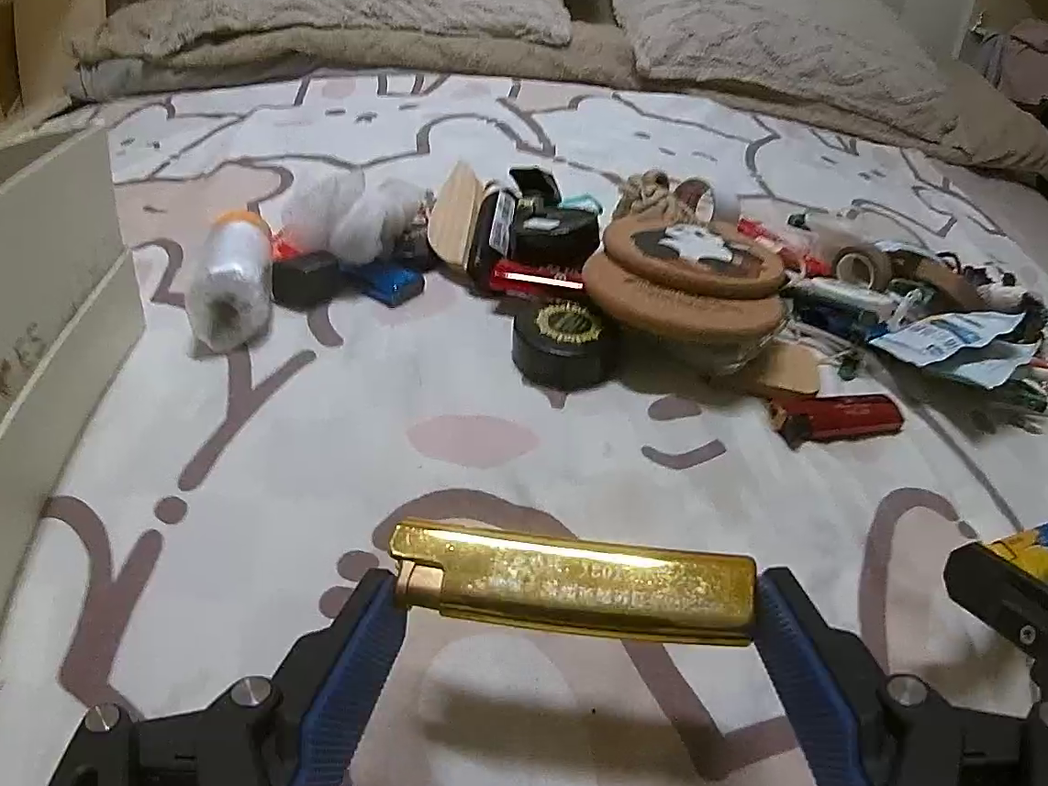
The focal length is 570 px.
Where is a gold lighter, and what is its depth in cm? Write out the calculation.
Pixel: (601, 589)
Edges: (565, 631), (575, 540)
Size in the image = sqrt((575 - 565)^2 + (631 - 540)^2) = 92 px
Physical size ≈ 1.9 cm
Depth = focal length * physical size / size in the image = 570 * 1.9 / 92 = 11.8 cm
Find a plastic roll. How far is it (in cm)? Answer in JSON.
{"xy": [228, 299], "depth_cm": 22.5}
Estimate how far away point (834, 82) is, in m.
0.756
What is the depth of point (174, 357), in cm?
22.7
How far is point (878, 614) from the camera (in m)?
0.175
